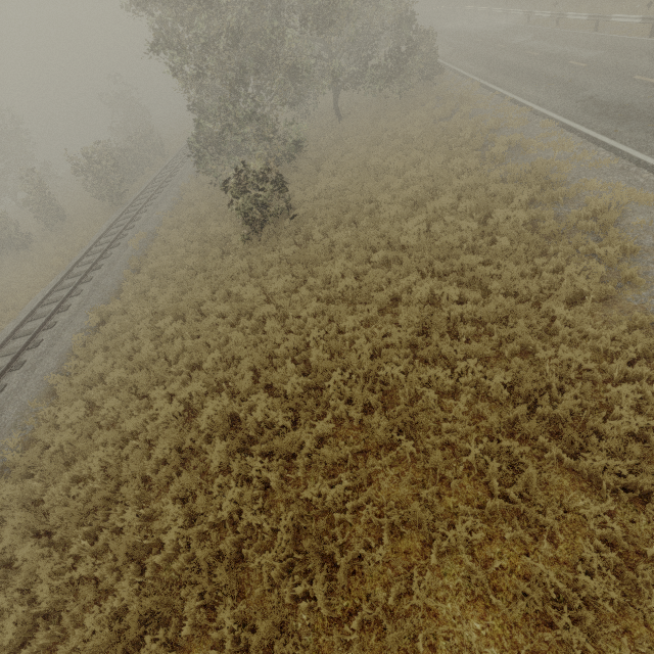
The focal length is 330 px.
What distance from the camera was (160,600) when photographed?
5.52 m

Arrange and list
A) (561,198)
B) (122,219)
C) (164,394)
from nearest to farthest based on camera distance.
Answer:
(164,394)
(561,198)
(122,219)

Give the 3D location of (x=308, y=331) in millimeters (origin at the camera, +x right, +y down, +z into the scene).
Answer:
(-536, 130, 9266)

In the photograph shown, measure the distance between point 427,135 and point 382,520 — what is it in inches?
657

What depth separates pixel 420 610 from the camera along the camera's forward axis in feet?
15.4

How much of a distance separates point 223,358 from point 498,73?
2368 centimetres

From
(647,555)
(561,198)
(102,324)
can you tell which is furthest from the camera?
(102,324)

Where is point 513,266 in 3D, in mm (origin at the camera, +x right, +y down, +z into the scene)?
(4638, -1512, 8133)

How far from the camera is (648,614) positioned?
12.9ft

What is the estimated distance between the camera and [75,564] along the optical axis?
6691 millimetres

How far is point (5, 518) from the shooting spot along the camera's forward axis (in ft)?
25.0

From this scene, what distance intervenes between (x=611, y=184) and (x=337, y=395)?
1028cm

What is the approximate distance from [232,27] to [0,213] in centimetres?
2172

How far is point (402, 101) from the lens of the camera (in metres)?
21.6

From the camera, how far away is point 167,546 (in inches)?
241

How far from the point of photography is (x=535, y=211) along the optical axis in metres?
9.55

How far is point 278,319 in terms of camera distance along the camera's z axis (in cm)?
968

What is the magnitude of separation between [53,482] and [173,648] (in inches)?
218

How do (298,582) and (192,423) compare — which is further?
(192,423)

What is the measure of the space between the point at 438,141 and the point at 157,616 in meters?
19.1

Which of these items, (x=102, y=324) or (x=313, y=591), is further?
(x=102, y=324)

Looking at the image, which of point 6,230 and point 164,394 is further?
point 6,230

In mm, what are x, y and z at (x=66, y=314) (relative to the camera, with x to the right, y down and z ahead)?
(-10712, -526, 13469)
